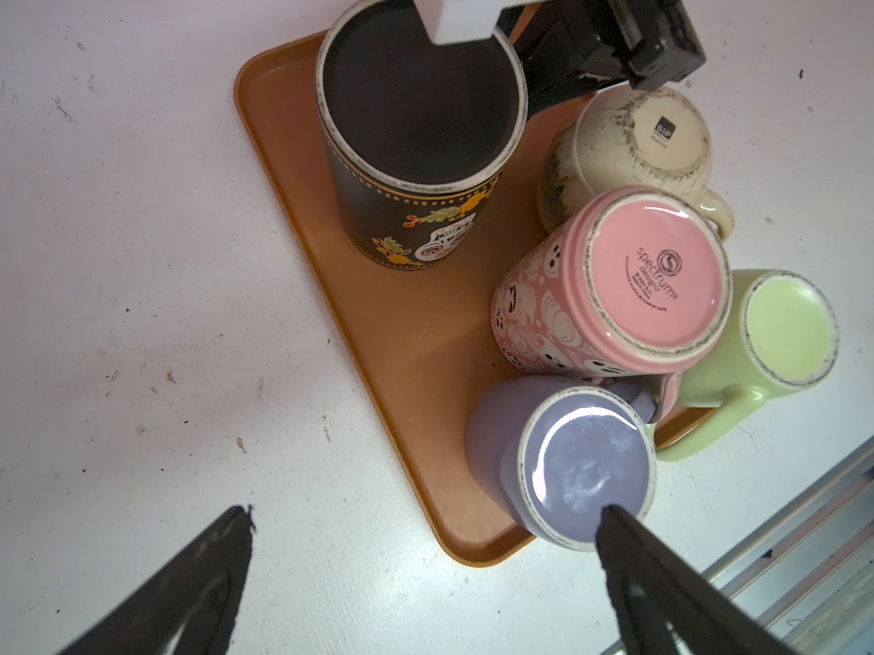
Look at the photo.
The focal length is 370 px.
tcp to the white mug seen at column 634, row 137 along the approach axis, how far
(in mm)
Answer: 169 millimetres
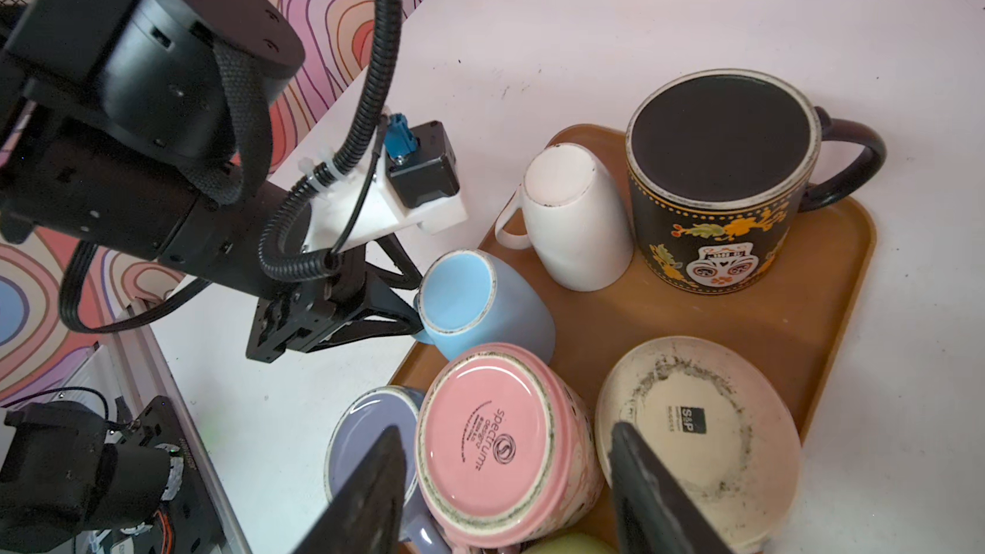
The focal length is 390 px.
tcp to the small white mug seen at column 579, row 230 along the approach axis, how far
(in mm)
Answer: 180 millimetres
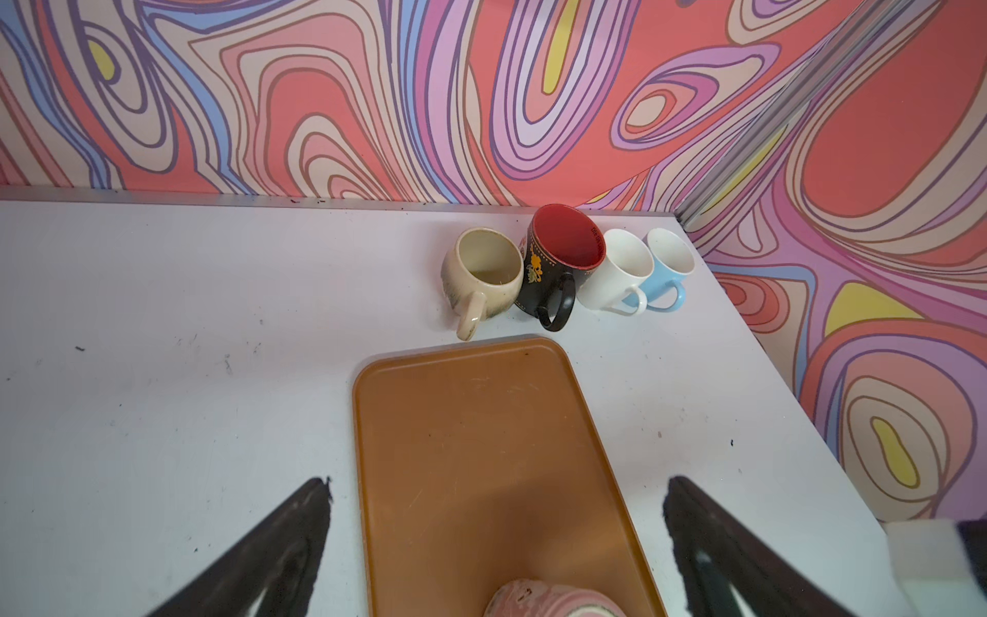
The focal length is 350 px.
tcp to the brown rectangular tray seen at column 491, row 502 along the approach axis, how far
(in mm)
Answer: 168 millimetres
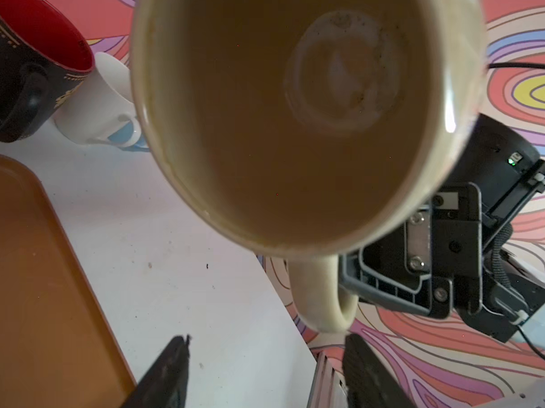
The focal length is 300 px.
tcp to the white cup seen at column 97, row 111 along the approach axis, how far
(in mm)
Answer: 314 millimetres
